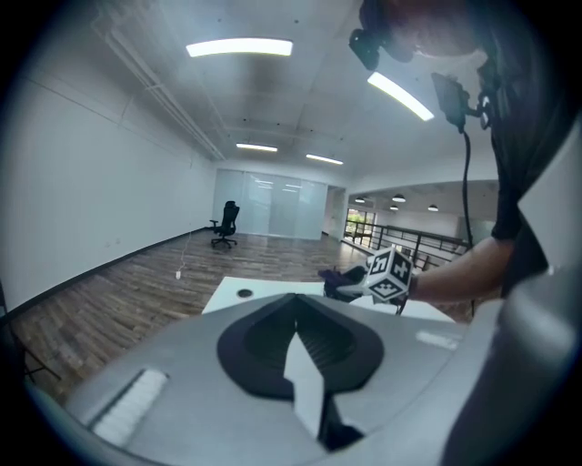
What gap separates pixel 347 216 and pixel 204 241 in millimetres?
4840

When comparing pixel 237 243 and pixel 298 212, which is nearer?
pixel 237 243

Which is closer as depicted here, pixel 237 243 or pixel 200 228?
pixel 237 243

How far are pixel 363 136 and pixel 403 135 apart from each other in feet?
3.778

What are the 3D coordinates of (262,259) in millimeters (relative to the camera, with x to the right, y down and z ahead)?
(-564, 626, 2640)

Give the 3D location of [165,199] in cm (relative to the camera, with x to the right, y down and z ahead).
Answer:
(-271.6, -61.6, 235.7)

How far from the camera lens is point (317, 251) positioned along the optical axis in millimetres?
3588

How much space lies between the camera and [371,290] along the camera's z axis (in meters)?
0.256

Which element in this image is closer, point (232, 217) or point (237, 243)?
point (232, 217)

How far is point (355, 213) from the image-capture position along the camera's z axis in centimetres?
492.2

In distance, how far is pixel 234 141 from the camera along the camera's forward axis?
355.1 cm

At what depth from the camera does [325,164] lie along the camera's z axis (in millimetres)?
4785

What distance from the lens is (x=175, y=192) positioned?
266.2 cm

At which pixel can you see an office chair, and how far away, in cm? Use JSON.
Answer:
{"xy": [226, 223], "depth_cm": 290.4}

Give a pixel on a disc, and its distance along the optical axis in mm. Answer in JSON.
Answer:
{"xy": [244, 294], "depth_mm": 470}

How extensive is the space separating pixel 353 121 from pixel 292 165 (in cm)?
243.8

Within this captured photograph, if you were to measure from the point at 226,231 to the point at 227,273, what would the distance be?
1264mm

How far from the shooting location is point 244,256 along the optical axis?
266.4cm

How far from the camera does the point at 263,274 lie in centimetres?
207.4
